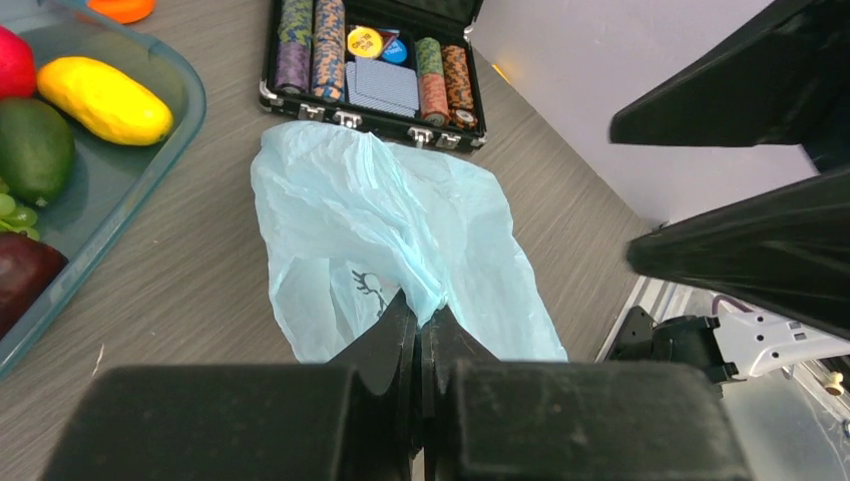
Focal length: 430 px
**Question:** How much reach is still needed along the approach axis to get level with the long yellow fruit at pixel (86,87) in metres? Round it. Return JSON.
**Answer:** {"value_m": 0.28}

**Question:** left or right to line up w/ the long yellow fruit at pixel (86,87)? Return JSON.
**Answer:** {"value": "left"}

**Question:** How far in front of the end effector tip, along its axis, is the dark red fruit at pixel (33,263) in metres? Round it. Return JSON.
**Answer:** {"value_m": 0.11}

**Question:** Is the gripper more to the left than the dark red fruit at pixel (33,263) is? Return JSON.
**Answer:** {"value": false}

